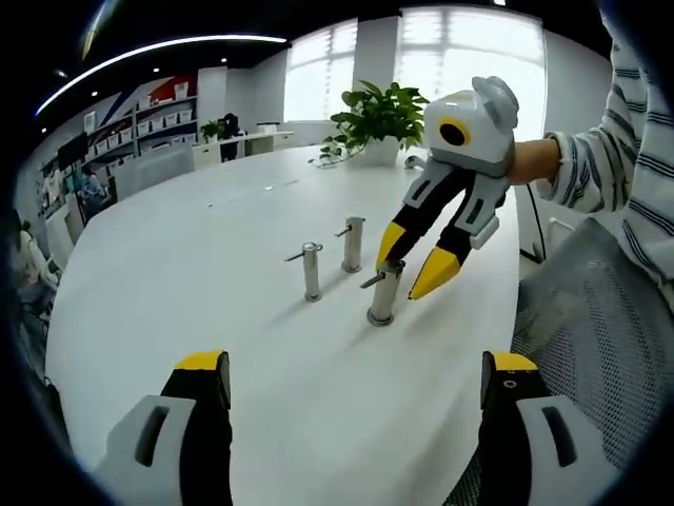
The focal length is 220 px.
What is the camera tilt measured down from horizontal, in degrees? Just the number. 34
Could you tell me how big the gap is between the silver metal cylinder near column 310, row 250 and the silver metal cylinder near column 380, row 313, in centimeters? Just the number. 5.3
